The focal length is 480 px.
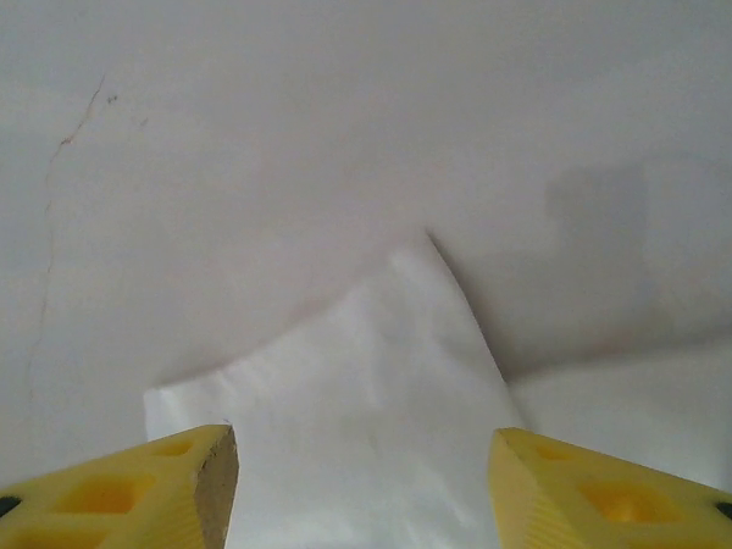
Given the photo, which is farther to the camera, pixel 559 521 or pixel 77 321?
pixel 77 321

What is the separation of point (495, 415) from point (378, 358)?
0.048 meters

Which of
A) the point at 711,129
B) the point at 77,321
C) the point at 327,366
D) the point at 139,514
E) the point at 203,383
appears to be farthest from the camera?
the point at 77,321

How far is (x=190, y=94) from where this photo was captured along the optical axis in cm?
21.0

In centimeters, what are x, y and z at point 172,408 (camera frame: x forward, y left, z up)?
(24.1, 9.9, -6.8)

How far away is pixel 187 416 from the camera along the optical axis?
23.8cm

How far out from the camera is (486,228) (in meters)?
0.166

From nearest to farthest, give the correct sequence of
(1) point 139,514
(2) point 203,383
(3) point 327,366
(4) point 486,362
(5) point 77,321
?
(1) point 139,514 < (4) point 486,362 < (3) point 327,366 < (2) point 203,383 < (5) point 77,321

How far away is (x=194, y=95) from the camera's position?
20.9cm

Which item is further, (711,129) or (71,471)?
(711,129)

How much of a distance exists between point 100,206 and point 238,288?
9.4 centimetres

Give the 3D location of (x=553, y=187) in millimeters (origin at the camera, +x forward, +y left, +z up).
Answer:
(156, -61, 28)

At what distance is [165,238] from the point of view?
0.228 metres

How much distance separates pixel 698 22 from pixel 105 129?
243 mm

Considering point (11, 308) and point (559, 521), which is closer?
point (559, 521)

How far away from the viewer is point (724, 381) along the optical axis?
14.4 cm

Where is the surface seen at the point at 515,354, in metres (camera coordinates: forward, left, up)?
(0.168, -0.052, -0.028)

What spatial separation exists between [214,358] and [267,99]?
119 millimetres

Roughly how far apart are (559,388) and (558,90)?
98mm

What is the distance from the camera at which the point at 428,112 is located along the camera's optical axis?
0.169 meters

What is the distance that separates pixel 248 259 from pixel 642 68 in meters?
0.158

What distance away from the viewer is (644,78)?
14.2cm

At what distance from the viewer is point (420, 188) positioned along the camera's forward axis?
17.4 centimetres
